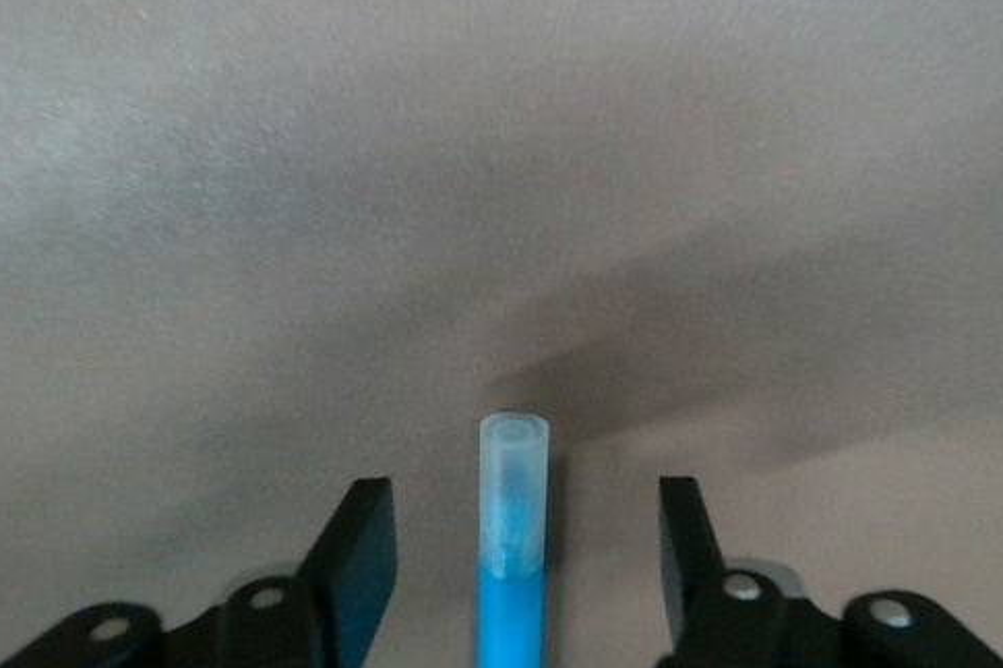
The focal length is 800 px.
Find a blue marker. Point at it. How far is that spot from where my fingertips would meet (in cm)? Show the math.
Where the fingertips would meet: at (524, 515), depth ≈ 16.4 cm
Blue marker: at (515, 439), depth ≈ 17.3 cm
Ahead = object depth − fingertip depth = 17.3 − 16.4 = 0.9 cm
Right of the fingertips ≈ -0.3 cm
Down from the fingertips ≈ -1.3 cm
Distance = √(ahead² + right² + down²) = √(0.9² + (-0.3)² + (-1.3)²) = 1.6 cm
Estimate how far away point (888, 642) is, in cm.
10.0
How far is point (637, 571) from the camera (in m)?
0.191
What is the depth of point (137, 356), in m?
0.185
